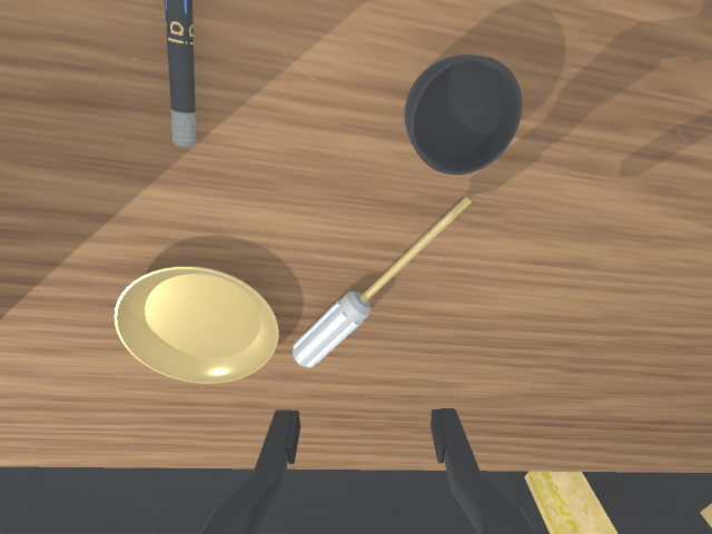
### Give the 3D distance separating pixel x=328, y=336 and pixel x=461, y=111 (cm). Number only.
13.0

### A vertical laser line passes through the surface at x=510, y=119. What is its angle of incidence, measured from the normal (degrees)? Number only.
88

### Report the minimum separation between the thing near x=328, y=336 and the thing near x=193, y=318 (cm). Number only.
1.1

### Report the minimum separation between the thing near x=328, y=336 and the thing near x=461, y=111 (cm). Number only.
1.6

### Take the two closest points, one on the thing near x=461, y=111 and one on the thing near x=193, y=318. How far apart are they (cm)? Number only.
10.4

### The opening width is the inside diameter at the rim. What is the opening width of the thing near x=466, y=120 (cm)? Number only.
4.2

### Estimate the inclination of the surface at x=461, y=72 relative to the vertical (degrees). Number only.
90

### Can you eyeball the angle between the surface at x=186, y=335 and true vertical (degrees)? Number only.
90

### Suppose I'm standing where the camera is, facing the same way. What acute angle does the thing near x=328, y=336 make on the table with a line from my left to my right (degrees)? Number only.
49

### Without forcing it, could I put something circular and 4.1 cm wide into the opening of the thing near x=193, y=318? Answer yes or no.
Yes

